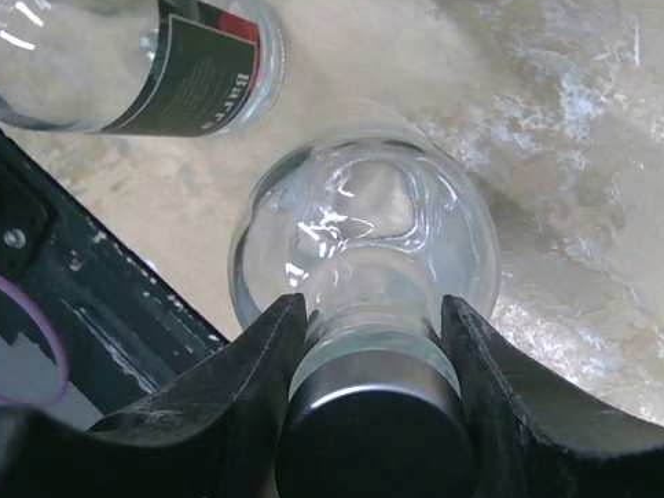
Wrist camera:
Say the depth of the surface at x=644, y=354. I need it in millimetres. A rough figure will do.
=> 291
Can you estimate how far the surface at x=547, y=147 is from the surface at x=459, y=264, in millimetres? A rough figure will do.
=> 148
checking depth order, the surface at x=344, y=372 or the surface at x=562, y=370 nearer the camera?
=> surface at x=344, y=372
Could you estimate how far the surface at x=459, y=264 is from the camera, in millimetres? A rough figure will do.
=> 180
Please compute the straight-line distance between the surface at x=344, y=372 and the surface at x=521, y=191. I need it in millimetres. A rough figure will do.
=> 230
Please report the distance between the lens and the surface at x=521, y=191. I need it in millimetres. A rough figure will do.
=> 306
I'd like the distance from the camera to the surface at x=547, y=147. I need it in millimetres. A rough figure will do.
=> 297
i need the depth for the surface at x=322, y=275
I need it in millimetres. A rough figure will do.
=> 179
